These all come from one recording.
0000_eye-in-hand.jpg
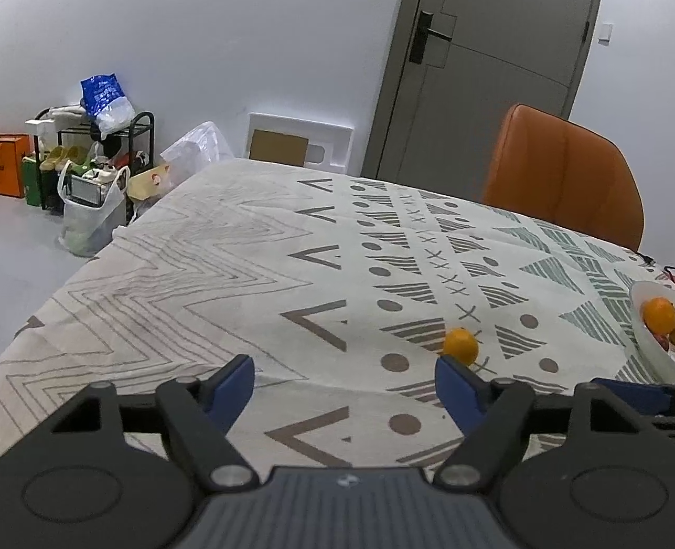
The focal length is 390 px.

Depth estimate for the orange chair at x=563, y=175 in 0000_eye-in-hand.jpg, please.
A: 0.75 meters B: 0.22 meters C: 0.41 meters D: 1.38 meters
A
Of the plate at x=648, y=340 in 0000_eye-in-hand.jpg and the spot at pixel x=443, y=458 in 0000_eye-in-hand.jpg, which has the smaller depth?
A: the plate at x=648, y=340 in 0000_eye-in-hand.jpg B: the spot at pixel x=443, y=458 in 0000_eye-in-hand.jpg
B
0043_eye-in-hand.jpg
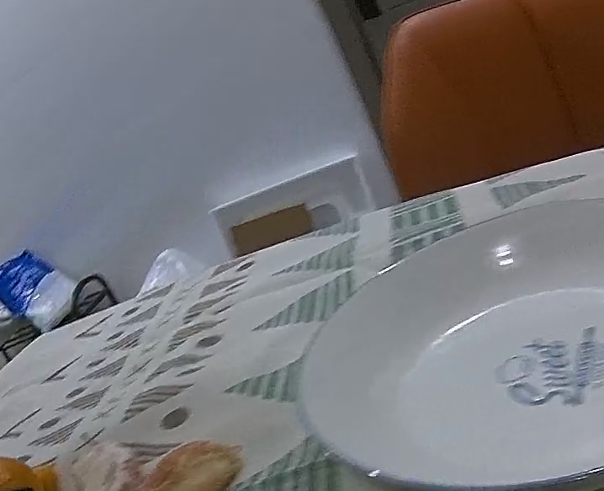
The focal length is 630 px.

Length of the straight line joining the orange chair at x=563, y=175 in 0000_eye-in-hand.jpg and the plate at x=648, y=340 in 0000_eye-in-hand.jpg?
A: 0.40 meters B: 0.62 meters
B
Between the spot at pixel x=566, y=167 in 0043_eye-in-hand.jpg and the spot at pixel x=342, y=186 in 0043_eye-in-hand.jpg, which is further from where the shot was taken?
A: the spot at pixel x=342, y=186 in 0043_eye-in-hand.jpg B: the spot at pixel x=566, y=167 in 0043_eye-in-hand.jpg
A
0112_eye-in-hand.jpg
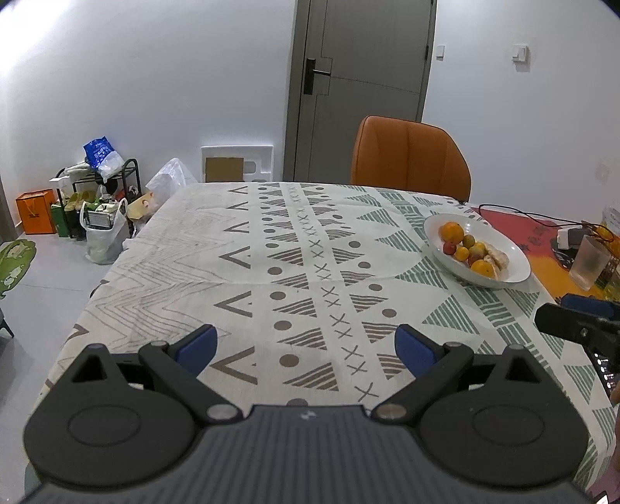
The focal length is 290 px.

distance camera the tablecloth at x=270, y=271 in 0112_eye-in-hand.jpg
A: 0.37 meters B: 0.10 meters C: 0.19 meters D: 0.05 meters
A
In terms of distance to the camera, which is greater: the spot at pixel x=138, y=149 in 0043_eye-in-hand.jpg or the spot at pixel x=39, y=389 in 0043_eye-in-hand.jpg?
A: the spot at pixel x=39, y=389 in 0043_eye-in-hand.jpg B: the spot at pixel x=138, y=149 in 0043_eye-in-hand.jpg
B
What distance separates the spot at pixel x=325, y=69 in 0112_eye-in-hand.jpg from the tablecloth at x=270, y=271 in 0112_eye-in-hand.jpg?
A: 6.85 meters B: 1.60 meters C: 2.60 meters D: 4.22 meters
B
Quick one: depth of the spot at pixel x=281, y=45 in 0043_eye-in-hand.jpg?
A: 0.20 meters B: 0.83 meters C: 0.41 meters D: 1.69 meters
D
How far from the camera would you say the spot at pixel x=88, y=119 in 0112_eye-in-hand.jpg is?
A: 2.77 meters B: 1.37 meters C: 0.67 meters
B
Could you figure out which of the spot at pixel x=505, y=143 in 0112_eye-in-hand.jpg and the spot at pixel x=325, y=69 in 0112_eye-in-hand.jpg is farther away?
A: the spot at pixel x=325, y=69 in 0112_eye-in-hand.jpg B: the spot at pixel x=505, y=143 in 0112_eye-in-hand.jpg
A
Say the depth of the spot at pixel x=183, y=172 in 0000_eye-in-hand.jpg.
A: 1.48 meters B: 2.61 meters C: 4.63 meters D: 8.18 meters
A
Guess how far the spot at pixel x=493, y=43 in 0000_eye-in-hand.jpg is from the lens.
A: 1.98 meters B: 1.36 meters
B
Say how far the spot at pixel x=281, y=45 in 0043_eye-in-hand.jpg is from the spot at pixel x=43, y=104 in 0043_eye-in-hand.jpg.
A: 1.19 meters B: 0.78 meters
B
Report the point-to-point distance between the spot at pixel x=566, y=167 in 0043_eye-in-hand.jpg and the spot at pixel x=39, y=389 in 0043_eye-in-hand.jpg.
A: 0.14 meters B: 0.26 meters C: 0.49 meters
C
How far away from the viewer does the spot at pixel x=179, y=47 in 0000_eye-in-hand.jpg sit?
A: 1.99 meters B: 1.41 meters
B
